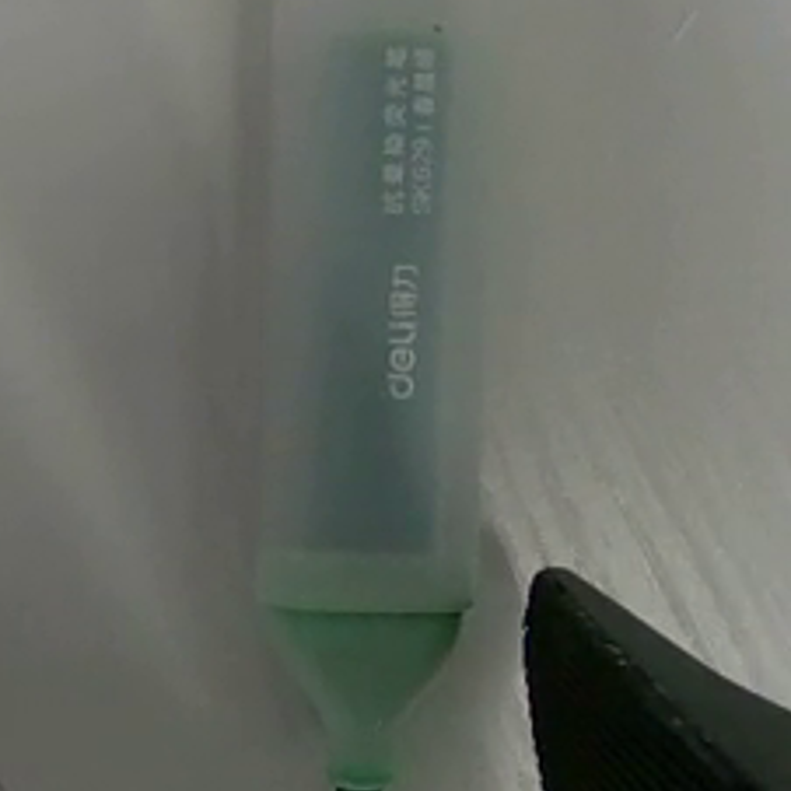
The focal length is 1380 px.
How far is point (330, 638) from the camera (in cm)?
14.6
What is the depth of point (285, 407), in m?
0.15
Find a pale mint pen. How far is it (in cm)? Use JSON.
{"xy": [376, 166], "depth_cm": 14.6}
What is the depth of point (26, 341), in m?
0.15
